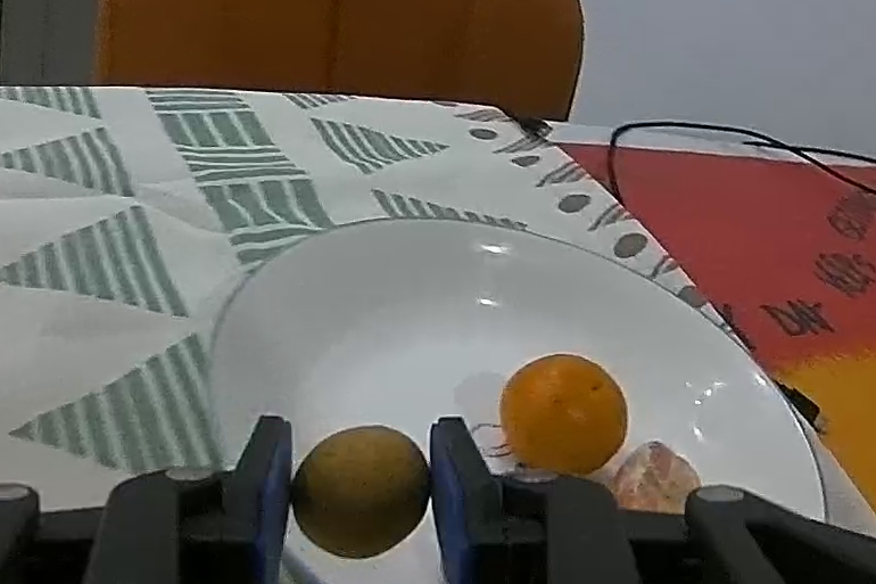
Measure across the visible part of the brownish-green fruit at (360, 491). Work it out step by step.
Real span ≈ 2.1 cm
Edges: (360, 427), (360, 558)
Span in pixels = 558 - 427 = 131 px
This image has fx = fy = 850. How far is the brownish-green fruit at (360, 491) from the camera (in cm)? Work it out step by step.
Distance from the camera = focal length * real span / span in pixels = 850 * 2.1 / 131 = 13.6 cm
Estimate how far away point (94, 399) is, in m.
0.261
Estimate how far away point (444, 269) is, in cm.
32.5
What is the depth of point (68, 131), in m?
0.406
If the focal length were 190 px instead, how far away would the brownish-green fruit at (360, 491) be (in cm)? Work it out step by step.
Distance from the camera = focal length * real span / span in pixels = 190 * 2.1 / 131 = 3.0 cm
